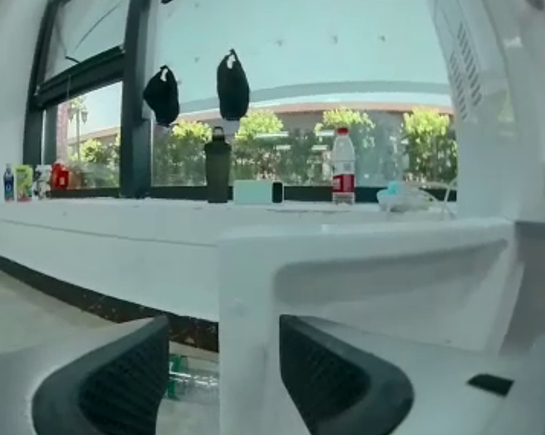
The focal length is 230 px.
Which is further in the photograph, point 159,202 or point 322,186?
point 322,186

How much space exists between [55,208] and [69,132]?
70.9 centimetres

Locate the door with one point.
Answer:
(370,278)

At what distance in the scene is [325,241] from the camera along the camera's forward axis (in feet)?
0.415

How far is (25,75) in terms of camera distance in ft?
2.531

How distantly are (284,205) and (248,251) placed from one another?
0.454 metres

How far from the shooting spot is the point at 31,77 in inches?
31.83

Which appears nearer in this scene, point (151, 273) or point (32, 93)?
point (151, 273)

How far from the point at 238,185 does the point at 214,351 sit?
0.451 metres

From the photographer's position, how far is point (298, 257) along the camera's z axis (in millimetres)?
123

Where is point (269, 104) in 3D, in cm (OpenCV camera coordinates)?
(0.0, -41.1, 79.5)

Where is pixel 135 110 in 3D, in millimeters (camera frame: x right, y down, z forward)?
(-541, -440, 768)

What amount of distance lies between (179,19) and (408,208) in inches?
44.94

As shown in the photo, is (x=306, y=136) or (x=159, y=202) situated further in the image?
(x=306, y=136)

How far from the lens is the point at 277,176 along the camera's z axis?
82.1 cm

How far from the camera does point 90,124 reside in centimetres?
90.2

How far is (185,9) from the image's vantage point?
0.764 m

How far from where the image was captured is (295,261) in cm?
12.3
